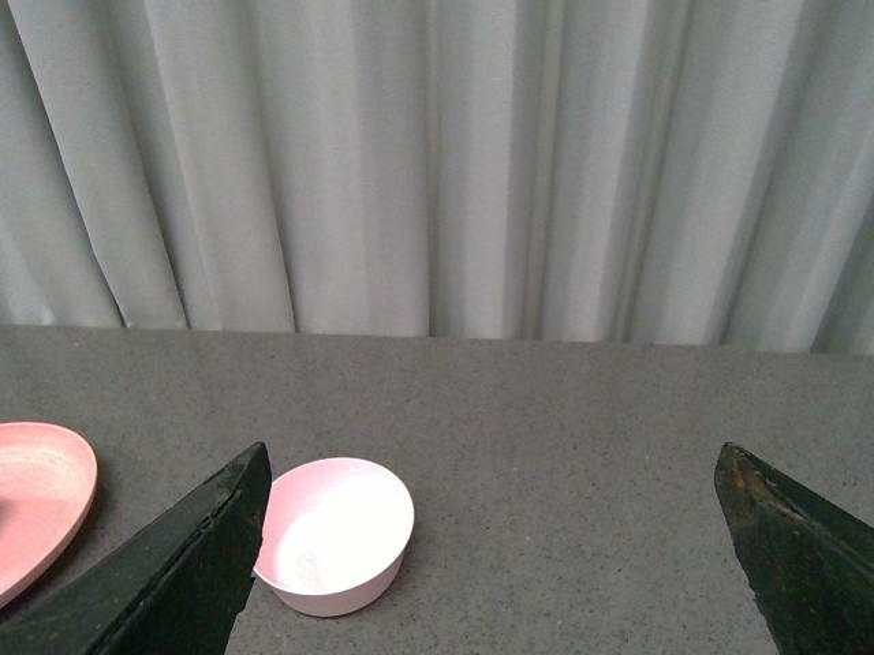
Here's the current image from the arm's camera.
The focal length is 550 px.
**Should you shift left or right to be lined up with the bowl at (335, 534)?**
left

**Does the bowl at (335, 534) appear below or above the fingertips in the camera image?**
below

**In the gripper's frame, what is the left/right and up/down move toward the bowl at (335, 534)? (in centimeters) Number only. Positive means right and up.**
-9.2, -29.3

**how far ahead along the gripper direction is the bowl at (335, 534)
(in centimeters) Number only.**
22.4

